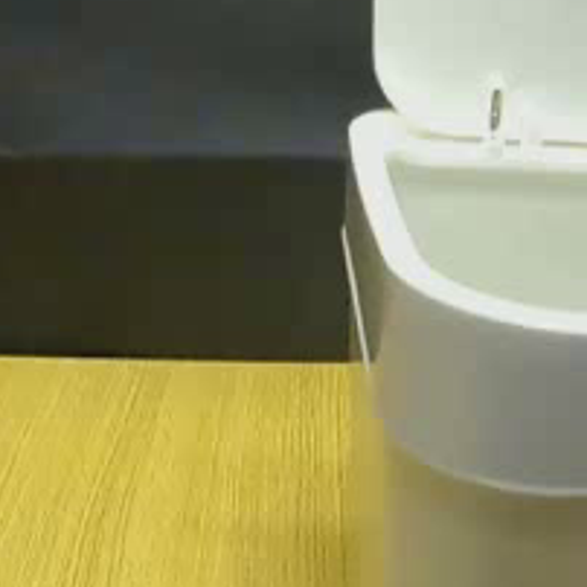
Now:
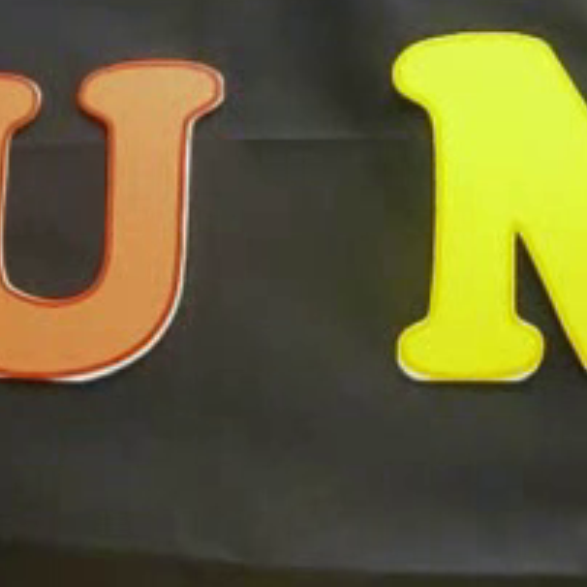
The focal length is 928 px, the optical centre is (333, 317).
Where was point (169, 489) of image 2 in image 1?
out of view
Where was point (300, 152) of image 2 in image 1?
out of view
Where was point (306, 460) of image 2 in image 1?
[74, 49]
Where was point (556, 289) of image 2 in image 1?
out of view
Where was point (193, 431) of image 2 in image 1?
out of view
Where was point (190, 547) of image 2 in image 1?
out of view
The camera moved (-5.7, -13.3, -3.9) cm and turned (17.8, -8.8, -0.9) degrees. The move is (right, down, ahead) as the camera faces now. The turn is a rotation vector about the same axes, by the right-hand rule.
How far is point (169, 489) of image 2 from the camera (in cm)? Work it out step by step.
Same point in image 1: out of view, so can't triangulate
Estimated depth ≈ 68.0 cm
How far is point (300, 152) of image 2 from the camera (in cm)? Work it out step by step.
Same point in image 1: out of view, so can't triangulate
Estimated depth ≈ 66.6 cm
